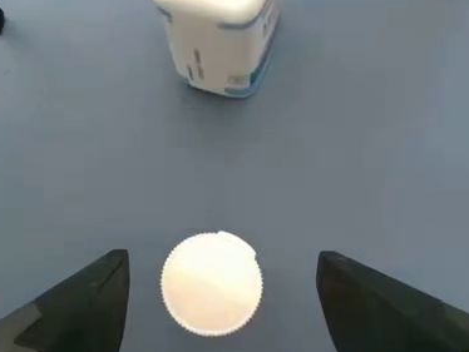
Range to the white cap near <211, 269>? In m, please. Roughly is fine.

About 0.10 m

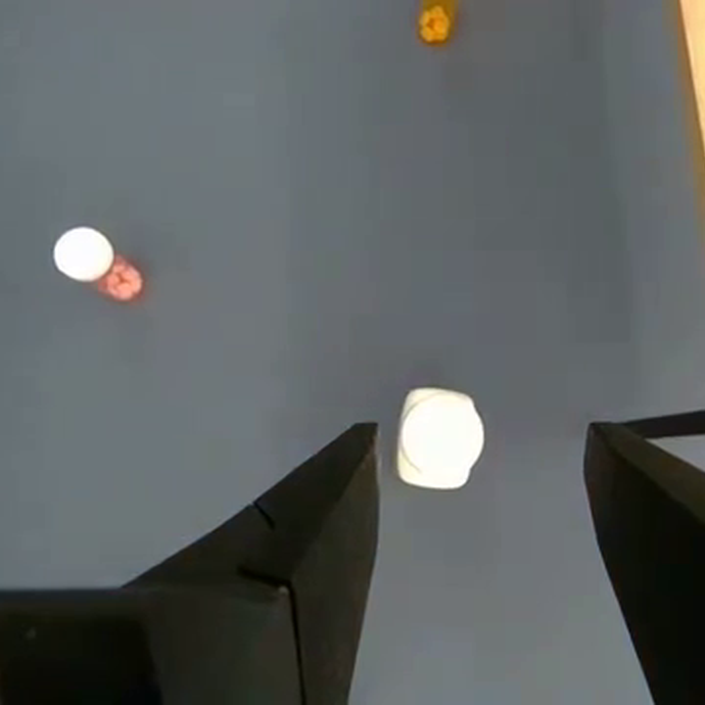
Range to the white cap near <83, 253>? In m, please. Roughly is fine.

About 0.32 m

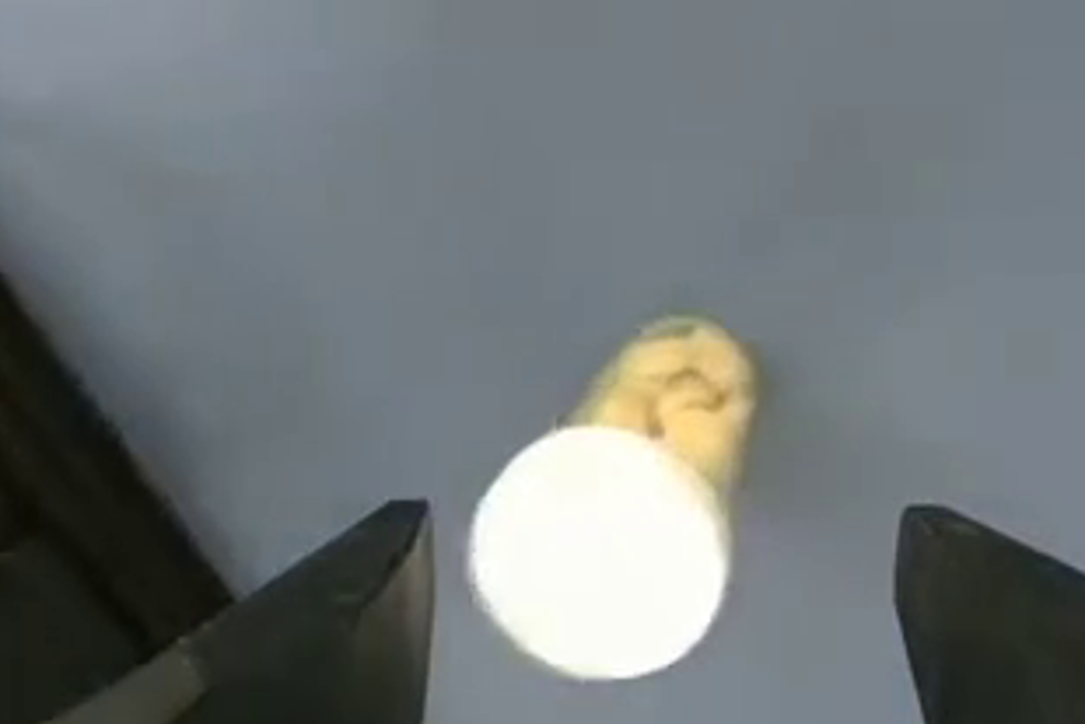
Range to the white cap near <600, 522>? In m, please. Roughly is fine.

About 0.12 m

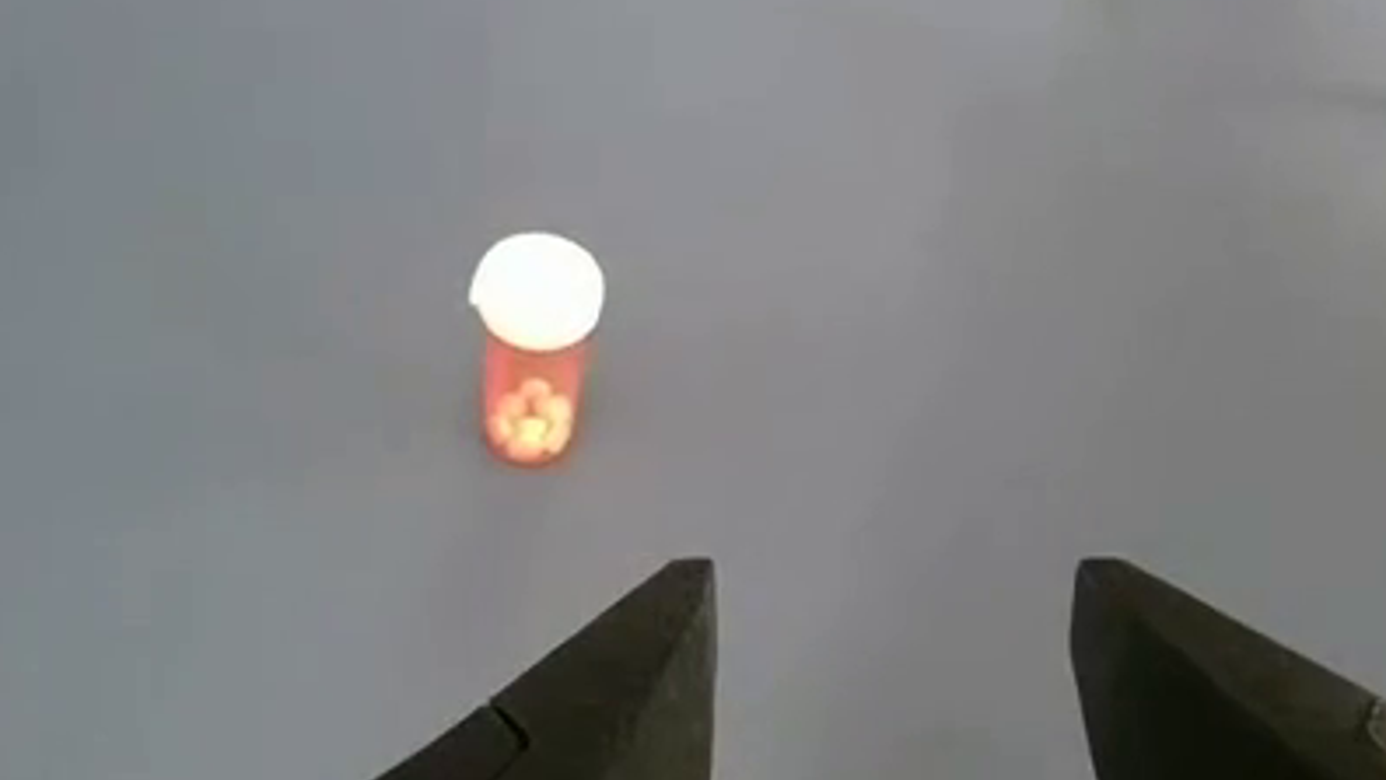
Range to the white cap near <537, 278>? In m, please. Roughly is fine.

About 0.24 m

